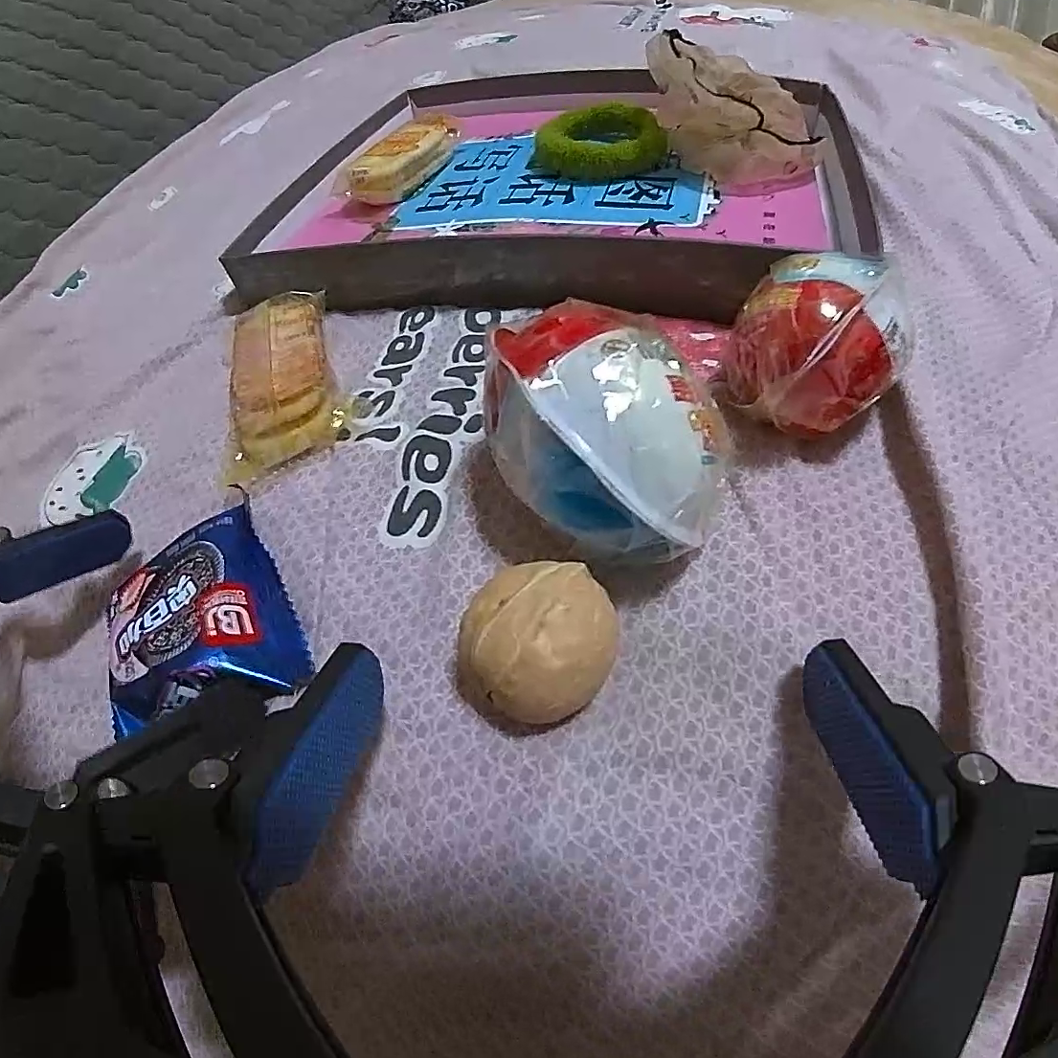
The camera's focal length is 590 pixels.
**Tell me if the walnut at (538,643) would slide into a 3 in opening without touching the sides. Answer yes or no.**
Yes

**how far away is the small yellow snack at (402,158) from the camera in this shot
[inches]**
About 11.0 in

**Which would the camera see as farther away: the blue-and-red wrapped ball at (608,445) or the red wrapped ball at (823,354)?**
The red wrapped ball

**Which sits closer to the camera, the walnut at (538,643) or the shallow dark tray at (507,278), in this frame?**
The walnut

